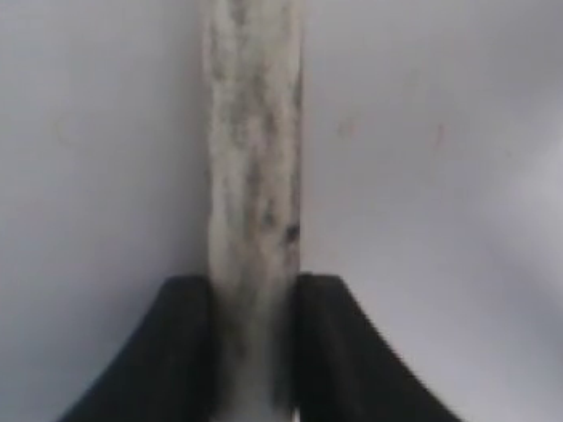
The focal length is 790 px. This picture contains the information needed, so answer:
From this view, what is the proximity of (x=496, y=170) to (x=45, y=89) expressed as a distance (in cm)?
8.2

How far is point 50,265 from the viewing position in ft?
0.39

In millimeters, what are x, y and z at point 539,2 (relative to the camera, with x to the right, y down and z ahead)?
(46, -37, 140)

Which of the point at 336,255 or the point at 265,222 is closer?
the point at 265,222

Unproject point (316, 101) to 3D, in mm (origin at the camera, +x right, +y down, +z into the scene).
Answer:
(6, -18, 128)

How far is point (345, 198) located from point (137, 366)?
5.6cm

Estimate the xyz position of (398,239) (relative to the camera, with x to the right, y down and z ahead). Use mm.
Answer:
(21, 5, 143)

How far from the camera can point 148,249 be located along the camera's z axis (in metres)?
0.12

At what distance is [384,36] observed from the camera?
131mm

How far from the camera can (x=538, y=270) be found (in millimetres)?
154

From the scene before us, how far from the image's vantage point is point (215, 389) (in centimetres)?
11.5

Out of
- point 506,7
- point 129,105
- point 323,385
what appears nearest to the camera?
point 323,385

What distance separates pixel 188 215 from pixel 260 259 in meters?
0.02

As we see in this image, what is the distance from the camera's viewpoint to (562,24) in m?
0.14

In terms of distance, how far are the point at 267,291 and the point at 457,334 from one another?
5.8 centimetres

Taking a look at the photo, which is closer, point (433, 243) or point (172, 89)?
point (172, 89)

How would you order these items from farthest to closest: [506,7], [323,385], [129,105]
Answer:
1. [506,7]
2. [129,105]
3. [323,385]

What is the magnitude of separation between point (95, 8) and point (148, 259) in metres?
0.04

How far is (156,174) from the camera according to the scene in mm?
122

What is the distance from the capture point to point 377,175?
137 millimetres

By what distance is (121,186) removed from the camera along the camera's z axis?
12.0 cm
